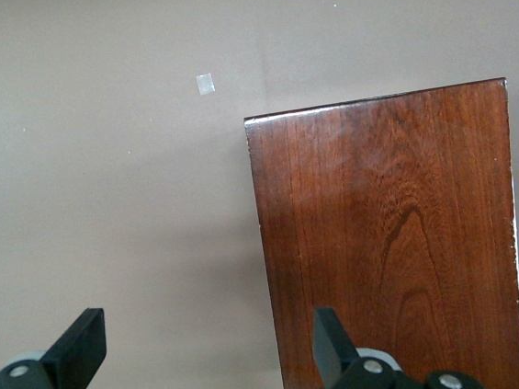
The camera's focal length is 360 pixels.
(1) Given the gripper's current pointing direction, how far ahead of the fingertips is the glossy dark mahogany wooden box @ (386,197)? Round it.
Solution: Approx. 20cm
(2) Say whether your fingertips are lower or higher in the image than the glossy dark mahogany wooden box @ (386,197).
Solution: Lower
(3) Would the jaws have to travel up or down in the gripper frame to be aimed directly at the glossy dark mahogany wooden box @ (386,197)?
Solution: Up
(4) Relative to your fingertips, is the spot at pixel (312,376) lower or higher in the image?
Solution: Lower
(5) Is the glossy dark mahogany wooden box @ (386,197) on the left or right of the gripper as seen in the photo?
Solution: Right
